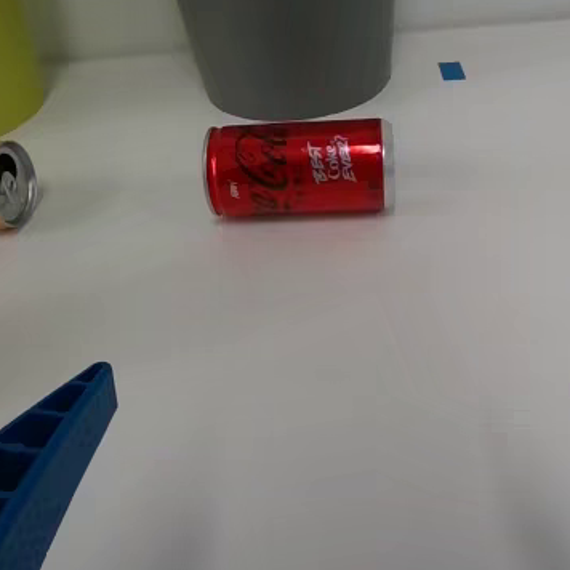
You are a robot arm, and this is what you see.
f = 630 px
the red can at (333,164) - width	5.2 cm
the red can at (333,164) tip-to-tip length	10.4 cm
